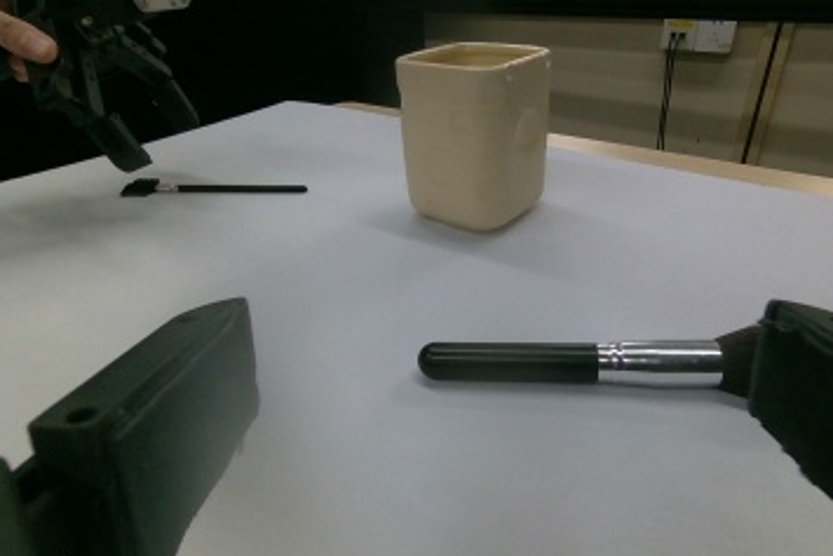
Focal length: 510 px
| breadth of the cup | 9 centimetres. |
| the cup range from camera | 29 centimetres. |
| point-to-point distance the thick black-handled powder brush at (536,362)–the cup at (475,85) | 16 centimetres. |
